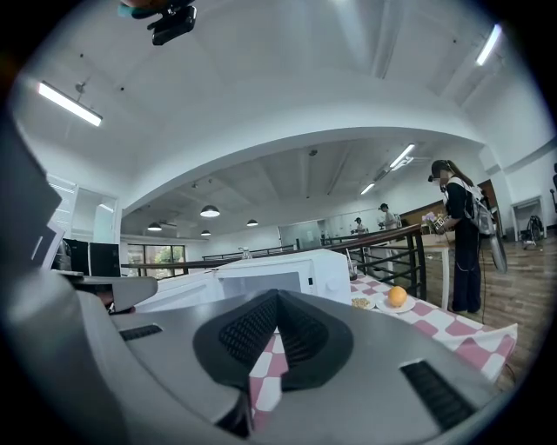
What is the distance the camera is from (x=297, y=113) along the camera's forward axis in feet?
4.07

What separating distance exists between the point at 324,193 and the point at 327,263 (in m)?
4.17

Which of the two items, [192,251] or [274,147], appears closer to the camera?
[274,147]

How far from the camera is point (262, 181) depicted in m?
3.25

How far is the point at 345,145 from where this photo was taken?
2377 millimetres

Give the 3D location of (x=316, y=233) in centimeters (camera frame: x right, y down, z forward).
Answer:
(121.3, 35.2, 400.5)

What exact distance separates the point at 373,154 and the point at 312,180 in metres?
1.75

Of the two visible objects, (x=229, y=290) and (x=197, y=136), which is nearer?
(x=229, y=290)

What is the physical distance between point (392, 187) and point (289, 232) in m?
3.94

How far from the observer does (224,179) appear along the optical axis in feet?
9.72

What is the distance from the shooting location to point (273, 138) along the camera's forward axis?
126.3 centimetres

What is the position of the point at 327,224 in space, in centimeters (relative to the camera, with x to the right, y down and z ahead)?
(157.5, 7.9, 397.7)

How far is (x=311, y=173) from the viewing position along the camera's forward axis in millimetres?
3191

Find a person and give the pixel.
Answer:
(461, 238)

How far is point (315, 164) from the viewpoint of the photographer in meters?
2.91

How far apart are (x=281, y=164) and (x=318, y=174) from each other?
106.1cm

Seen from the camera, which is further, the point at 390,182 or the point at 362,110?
the point at 390,182

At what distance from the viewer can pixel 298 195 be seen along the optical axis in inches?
164.25
